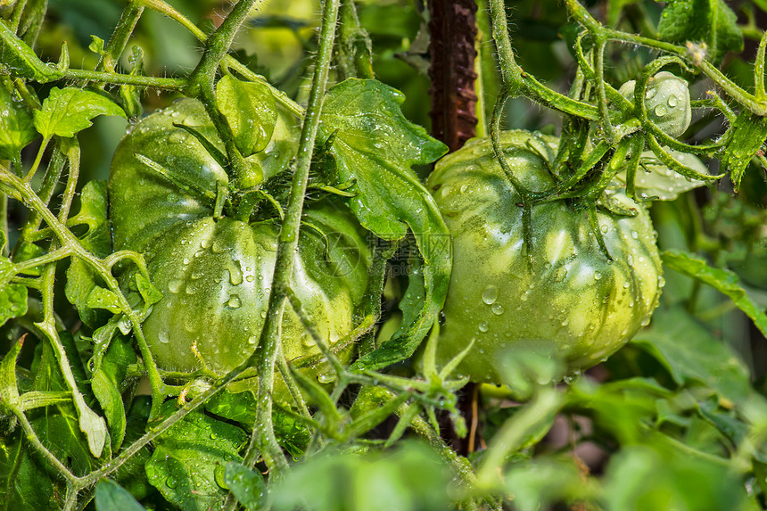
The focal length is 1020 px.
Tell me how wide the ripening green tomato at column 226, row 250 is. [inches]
I'd estimate 3.8 inches.
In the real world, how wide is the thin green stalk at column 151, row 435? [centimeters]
That'd be about 0.3 centimeters.
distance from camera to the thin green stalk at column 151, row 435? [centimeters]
The camera is 28.4 centimeters from the thin green stalk at column 151, row 435.
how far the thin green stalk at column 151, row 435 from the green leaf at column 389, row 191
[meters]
roughly 0.099 meters
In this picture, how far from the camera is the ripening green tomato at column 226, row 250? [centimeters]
Roughly 31.3 centimeters.
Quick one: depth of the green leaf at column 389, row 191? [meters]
Its depth is about 0.309 meters.
